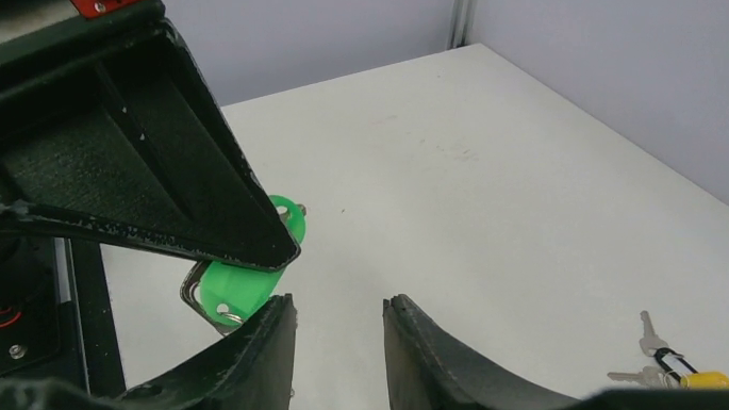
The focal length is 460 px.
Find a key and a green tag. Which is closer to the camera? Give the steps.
Key: pixel (651, 373), depth ≈ 41.2 cm
Green tag: pixel (234, 288), depth ≈ 15.5 cm
Compare the depths: 15.5 < 41.2
Closer: green tag
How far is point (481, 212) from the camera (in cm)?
55.6
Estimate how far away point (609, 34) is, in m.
0.620
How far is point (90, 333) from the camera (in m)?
0.452
